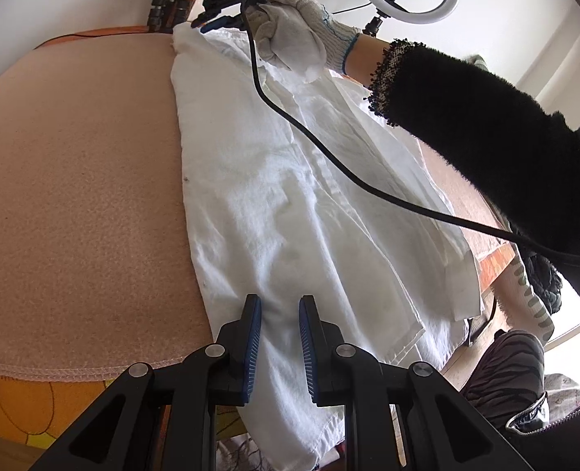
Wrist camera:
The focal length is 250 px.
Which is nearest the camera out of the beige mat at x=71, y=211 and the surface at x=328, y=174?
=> The beige mat at x=71, y=211.
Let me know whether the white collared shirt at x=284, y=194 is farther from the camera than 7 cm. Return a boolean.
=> True
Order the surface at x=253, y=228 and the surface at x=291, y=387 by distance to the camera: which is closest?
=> The surface at x=291, y=387.
